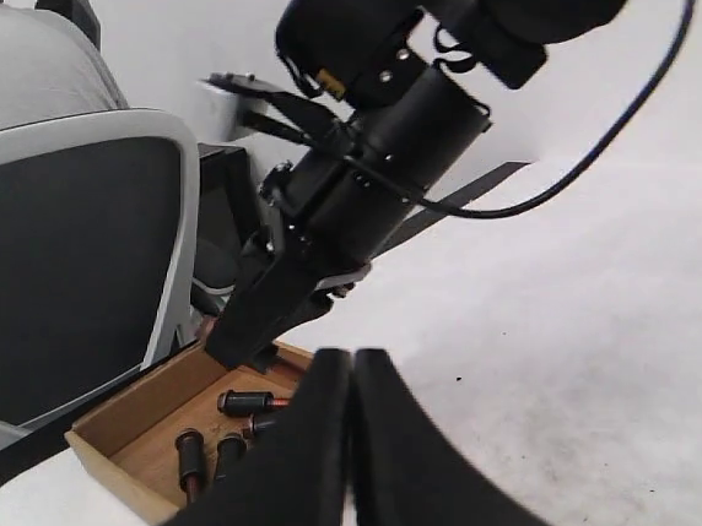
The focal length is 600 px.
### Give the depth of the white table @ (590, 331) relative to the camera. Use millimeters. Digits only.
490

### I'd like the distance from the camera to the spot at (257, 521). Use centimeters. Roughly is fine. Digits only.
6

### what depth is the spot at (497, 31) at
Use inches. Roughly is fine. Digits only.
11

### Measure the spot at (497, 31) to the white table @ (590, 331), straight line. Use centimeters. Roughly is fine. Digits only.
30

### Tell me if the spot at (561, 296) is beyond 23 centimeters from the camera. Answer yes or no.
Yes

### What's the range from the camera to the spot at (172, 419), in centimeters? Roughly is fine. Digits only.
50

